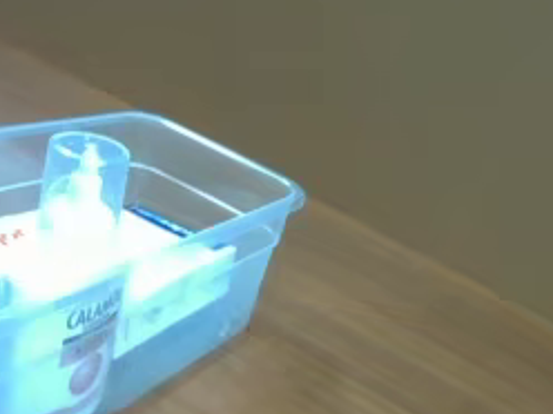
Which of the two, the spot at pixel column 487, row 114 or the spot at pixel column 239, row 250, is further from the camera? Answer: The spot at pixel column 487, row 114
Which of the two, the spot at pixel column 400, row 290 or the spot at pixel column 326, row 357, is further from the camera? Answer: The spot at pixel column 400, row 290
Find out if the spot at pixel column 424, row 18 is farther than 300 mm from the camera
Yes or no? Answer: Yes
